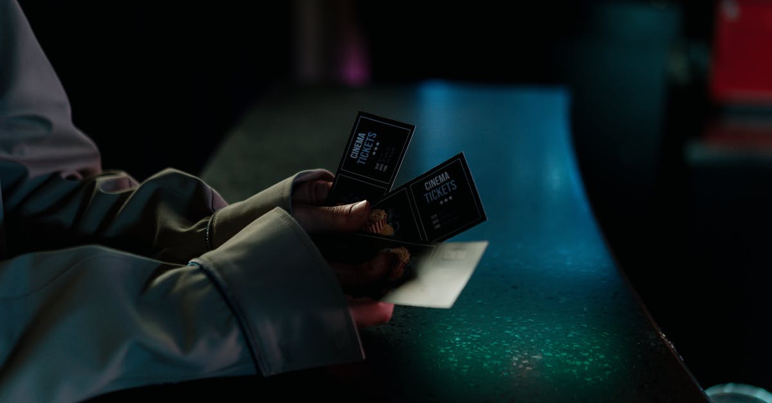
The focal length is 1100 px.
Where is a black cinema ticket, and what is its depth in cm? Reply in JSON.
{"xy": [430, 205], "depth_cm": 108.1}
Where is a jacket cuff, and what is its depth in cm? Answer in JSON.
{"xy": [284, 295], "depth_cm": 95.8}
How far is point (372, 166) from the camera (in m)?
1.105
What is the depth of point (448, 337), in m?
1.051
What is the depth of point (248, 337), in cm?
94.4
